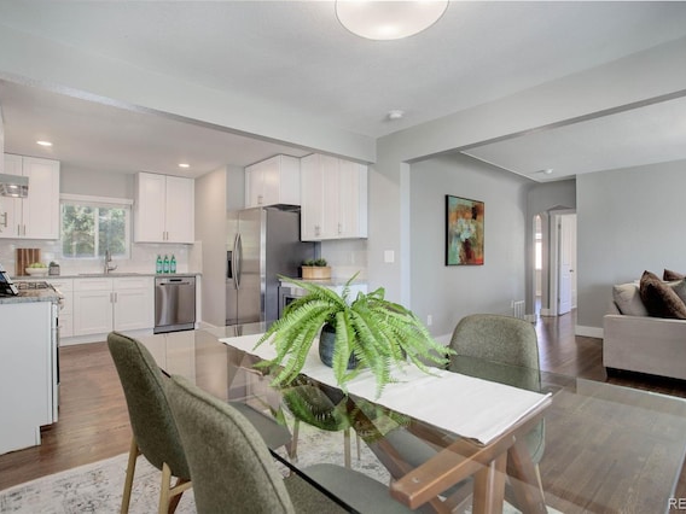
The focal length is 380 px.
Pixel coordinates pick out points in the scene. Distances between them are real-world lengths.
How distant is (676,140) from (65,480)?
19.3 feet

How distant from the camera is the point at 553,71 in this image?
8.12 feet

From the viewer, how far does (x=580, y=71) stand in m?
2.46

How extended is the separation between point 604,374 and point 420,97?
3139 millimetres

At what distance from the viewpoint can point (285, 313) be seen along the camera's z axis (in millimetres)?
1442

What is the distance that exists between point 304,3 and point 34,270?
496cm

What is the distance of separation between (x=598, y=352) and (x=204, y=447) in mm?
4998

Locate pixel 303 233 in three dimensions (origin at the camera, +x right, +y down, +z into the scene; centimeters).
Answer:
(-48, -29, 483)

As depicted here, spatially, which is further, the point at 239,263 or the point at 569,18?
the point at 239,263

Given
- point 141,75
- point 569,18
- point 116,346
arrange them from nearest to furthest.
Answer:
point 116,346 → point 569,18 → point 141,75

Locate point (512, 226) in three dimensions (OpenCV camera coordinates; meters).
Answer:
(2.79, -0.50, 6.17)

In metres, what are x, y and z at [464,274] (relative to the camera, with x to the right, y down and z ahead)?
(1.64, 0.24, 5.08)

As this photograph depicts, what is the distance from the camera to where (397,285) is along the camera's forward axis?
3.67 meters

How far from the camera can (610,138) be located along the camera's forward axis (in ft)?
12.9

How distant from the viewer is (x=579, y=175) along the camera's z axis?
5.48 metres

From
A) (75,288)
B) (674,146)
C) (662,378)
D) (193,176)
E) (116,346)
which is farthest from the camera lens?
(193,176)

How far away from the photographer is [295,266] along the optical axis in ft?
15.9

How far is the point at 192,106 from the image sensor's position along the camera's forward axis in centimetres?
274

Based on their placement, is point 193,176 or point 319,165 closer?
point 319,165

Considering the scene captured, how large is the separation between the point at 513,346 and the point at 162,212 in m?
5.50

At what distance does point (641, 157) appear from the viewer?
4.61 meters

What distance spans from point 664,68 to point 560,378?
76.7 inches

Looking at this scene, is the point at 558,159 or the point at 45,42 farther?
the point at 558,159
